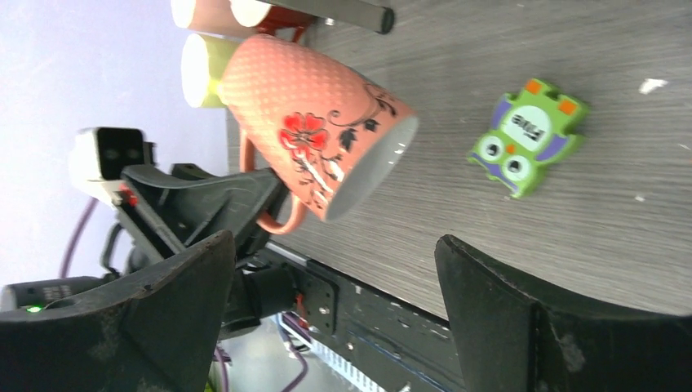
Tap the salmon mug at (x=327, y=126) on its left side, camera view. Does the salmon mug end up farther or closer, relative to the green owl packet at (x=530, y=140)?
closer
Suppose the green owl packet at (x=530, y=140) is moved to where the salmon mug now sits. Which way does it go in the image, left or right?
left
